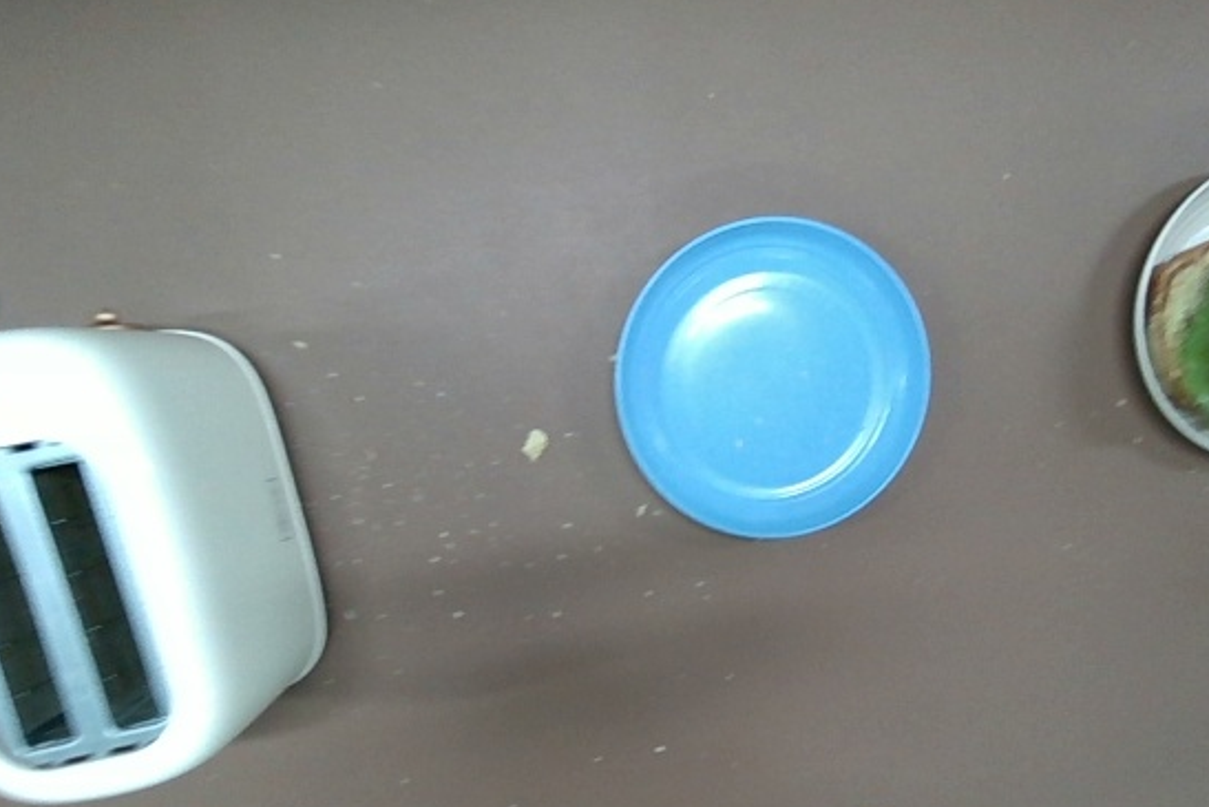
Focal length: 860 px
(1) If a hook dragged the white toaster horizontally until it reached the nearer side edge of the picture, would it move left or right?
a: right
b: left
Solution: b
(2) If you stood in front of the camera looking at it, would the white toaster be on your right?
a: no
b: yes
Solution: b
